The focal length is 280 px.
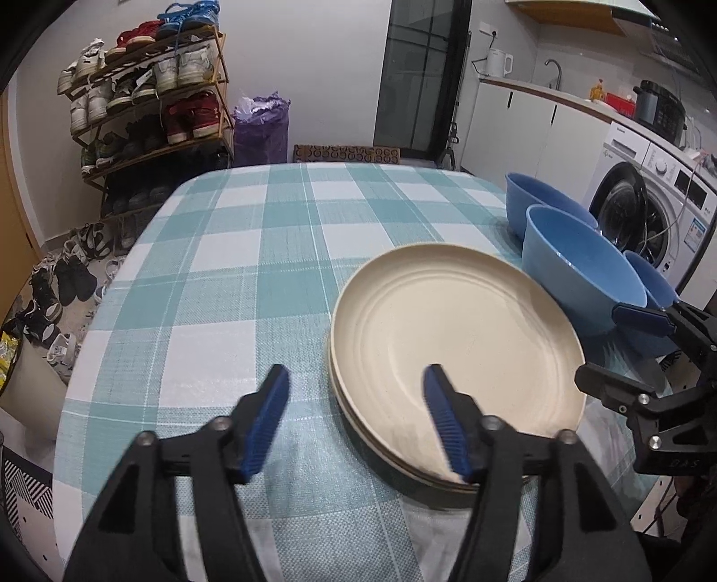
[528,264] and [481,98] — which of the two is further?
[481,98]

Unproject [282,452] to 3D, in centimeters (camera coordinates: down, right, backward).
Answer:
(9.4, -4.5, -14.3)

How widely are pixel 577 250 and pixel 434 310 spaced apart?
23.4cm

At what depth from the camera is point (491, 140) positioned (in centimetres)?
152.6

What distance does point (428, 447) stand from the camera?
0.472ft

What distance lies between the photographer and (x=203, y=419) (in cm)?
14.9

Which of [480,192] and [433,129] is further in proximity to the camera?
[433,129]

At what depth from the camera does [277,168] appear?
0.477 meters

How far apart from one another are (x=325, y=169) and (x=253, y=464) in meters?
0.515

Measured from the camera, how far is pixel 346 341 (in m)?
0.180

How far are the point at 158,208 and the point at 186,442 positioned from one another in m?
1.134

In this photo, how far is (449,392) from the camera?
9.1 centimetres

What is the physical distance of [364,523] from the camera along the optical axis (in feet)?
0.382

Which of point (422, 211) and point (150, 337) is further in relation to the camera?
point (422, 211)

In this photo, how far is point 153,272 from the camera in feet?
0.795

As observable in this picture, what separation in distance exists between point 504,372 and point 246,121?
0.911m

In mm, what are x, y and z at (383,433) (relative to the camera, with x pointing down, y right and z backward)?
(80, 16, -146)

